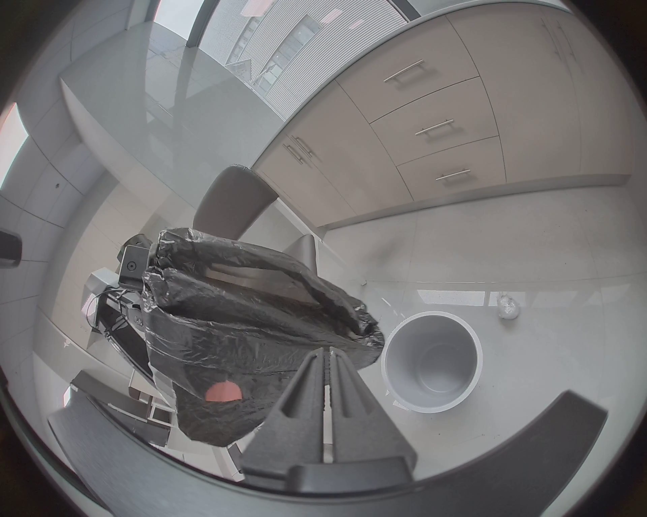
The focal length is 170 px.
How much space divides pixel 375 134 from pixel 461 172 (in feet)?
1.287

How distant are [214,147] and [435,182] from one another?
1270 millimetres

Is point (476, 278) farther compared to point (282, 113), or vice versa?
point (282, 113)

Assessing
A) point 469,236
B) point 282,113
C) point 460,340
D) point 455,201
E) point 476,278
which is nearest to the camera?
point 460,340

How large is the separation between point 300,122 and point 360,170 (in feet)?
1.202

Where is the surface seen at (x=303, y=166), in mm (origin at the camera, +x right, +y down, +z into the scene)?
(-112, -518, 901)

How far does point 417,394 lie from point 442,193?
0.814 metres

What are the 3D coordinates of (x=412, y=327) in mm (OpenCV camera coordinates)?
(235, 180, 409)

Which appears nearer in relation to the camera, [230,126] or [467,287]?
[467,287]

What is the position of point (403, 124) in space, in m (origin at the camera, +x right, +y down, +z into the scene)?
(0.302, -0.506, 0.517)

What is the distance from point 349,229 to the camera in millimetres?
1277

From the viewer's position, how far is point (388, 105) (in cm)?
48.0

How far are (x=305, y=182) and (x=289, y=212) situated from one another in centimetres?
51.0

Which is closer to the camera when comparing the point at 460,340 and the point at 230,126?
the point at 460,340

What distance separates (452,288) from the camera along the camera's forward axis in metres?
0.573

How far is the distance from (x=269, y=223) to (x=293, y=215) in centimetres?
59.4

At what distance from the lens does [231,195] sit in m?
0.532

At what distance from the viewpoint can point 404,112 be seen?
1.568 feet

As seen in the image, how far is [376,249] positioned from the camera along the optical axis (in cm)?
97.6

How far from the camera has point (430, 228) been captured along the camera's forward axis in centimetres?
79.6

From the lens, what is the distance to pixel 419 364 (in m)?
0.495

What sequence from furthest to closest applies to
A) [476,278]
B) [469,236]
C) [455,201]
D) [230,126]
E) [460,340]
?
[230,126] > [455,201] > [469,236] > [476,278] > [460,340]

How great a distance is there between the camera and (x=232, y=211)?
0.564 m
